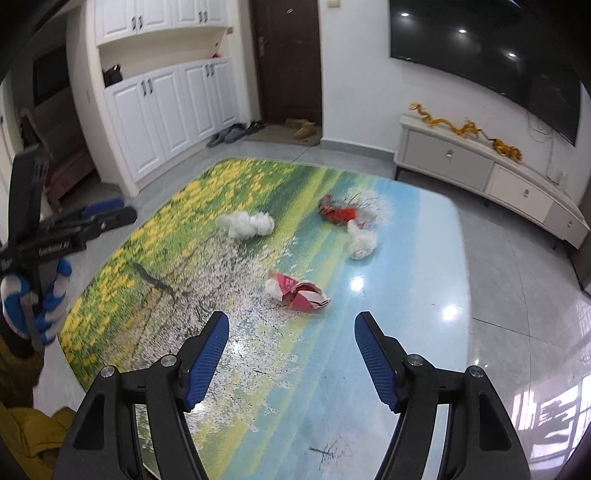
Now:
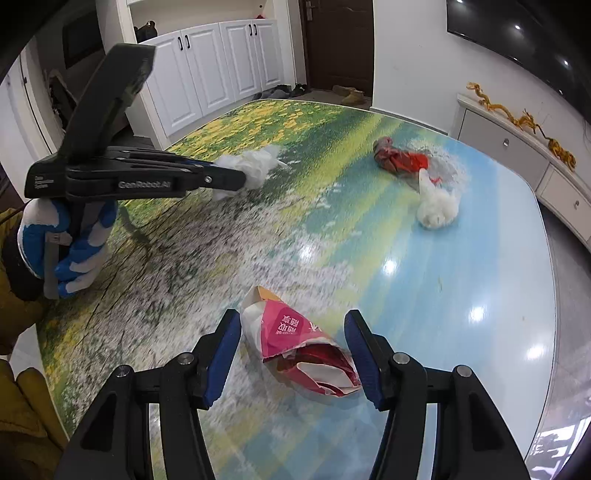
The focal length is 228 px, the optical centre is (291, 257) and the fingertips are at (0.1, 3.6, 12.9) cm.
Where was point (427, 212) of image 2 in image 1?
[354, 250]
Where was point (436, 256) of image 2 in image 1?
[362, 277]
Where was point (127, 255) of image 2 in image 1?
[156, 300]
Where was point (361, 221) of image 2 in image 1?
[312, 261]
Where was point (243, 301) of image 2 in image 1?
[250, 319]
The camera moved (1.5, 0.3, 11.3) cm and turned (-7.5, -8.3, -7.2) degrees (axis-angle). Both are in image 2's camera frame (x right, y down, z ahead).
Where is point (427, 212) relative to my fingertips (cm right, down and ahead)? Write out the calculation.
In image 1: (354, 250)
Lens distortion: too large to triangulate
Depth by eye ≈ 15.7 cm
Right of the camera ≈ 10.9 cm
Down from the camera ≈ -3.6 cm
From the fingertips = (right, down, depth) - fingertips = (10.9, -3.6, 15.7) - (0.1, 3.6, 12.9) = (10.8, -7.2, 2.8) cm
Between the fingers? no
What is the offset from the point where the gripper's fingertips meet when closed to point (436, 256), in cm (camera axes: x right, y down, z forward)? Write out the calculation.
In image 1: (362, 277)
Lens distortion: too large to triangulate
Depth by eye ≈ 14.9 cm
Right of the camera ≈ 11.1 cm
Down from the camera ≈ -0.1 cm
From the fingertips = (right, down, depth) - fingertips = (11.1, -0.1, 14.9) - (0.1, 3.6, 12.9) = (11.0, -3.7, 2.0) cm
Between the fingers? no
